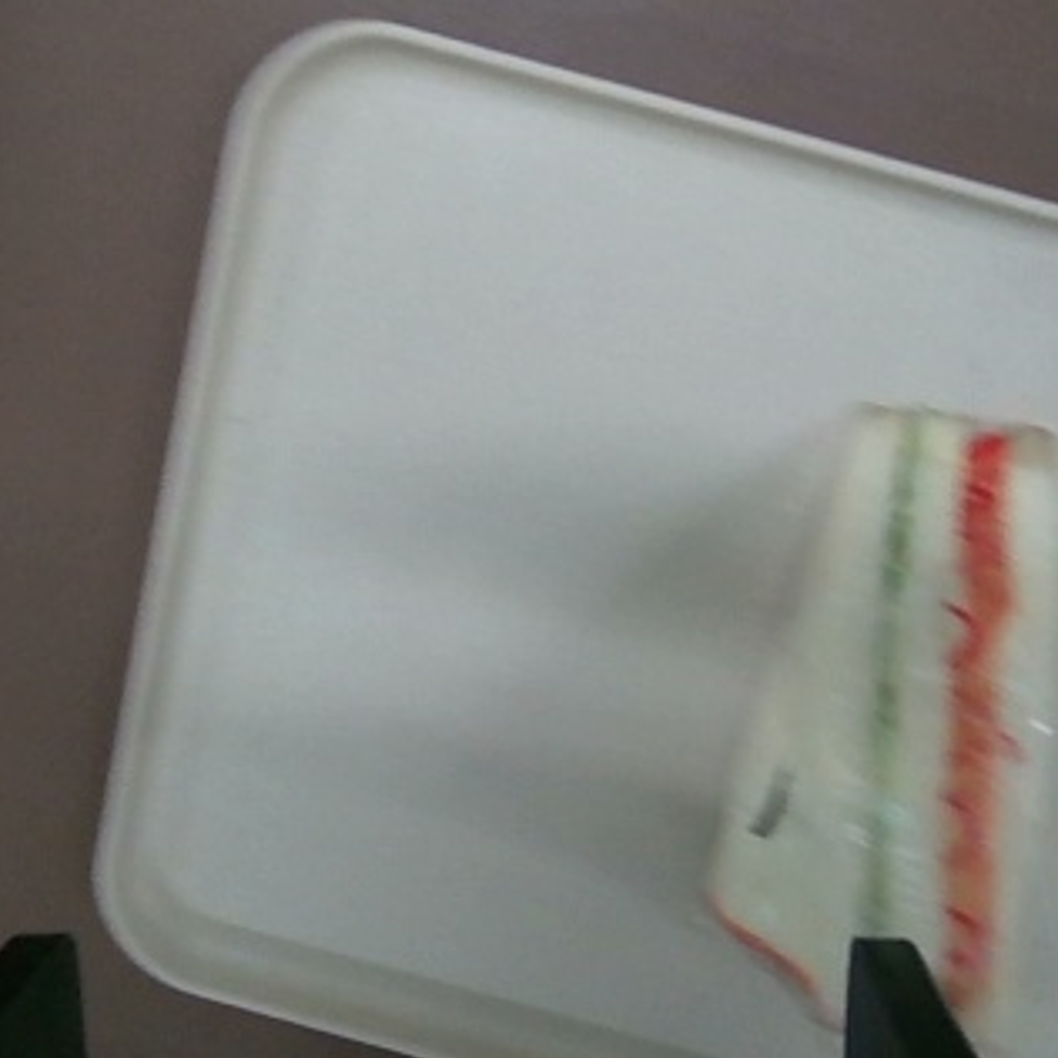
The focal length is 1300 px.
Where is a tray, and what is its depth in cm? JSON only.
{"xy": [463, 523], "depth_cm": 33.8}
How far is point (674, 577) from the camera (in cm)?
33.7
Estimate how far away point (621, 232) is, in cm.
31.7
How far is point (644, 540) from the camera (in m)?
0.335
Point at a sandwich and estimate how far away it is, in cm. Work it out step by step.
Pixel: (915, 721)
Endpoints: (835, 1014), (967, 420)
Size in the image = √((967 - 835)² + (1014 - 420)²) = 608 px
Physical size ≈ 14.3 cm
Depth = focal length · physical size / size in the image = 1300 · 14.3 / 608 = 30.6 cm
